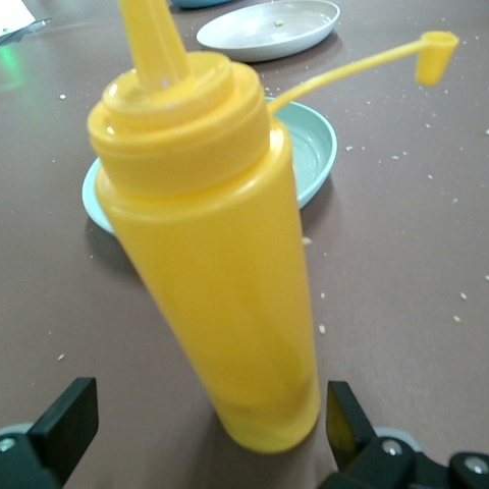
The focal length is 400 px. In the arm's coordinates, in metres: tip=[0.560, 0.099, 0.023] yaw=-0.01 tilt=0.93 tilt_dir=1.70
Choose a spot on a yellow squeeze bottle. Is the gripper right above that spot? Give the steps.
Yellow squeeze bottle: at (209, 276)
Spot straight below the gripper: (216, 389)
Gap right in the image: about 0.019 m
Gap up in the image: about -0.016 m (measured in the arm's xy plane; from this camera angle, the point appears above the landing spot)
Image right, in the arm's axes = (cos(yaw), sin(yaw)) = (cos(-0.01), sin(-0.01)) = (1.000, -0.010)
Image up, in the arm's axes = (-sin(yaw), cos(yaw)) = (0.010, 1.000)
Move = gap right * image right + gap up * image up = 0.019 * (1.000, -0.010) + (-0.016) * (0.010, 1.000) = (0.019, -0.016) m
Goal = tip + move = (0.560, 0.099) + (0.019, -0.016) = (0.579, 0.083) m
Length of the move = sqrt(0.019^2 + (-0.016)^2) = 0.025 m
Lined up (within 0.02 m)? 0.025 >= 0.02, so no
